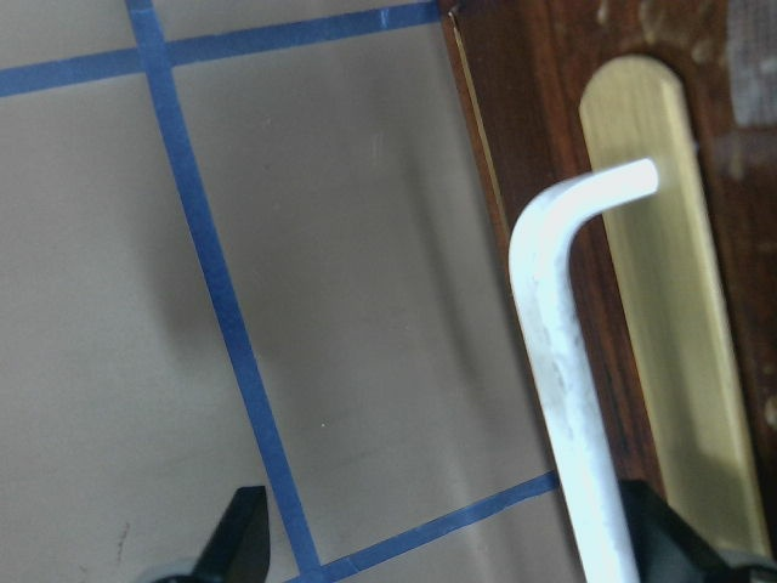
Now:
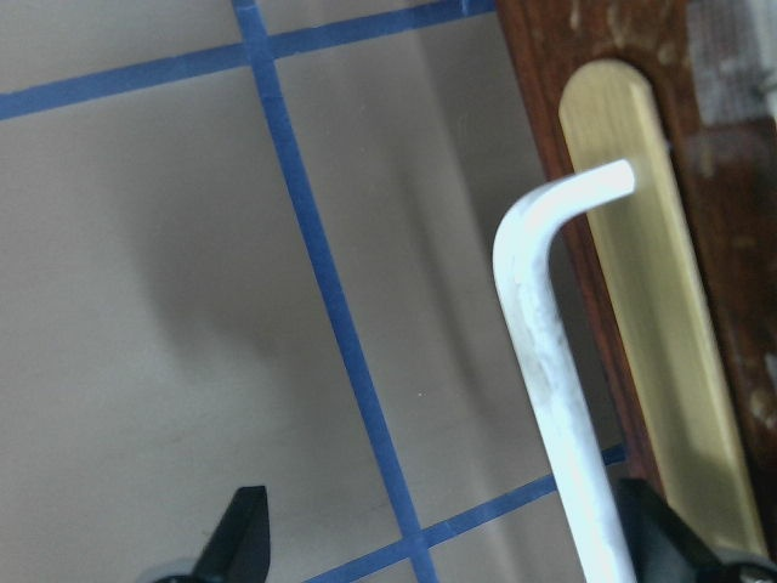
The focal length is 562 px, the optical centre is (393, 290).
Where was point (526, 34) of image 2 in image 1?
moved
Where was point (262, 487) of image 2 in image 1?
on the gripper
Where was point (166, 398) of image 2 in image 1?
[42, 425]
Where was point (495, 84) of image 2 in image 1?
[415, 102]
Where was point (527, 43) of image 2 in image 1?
moved
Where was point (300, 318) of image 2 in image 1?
[192, 343]
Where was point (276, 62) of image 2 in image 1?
[173, 70]
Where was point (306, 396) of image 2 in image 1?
[197, 425]
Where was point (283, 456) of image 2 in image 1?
[170, 487]
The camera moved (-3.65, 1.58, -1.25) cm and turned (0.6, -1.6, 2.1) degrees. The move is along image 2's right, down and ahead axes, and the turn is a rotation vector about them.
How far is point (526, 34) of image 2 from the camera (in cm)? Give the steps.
Same point in image 1: it moved, so can't triangulate
Depth ≈ 18.2 cm
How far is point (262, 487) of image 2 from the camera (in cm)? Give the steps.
Same point in image 1: it moves with the camera, so can't triangulate
Depth ≈ 14.2 cm
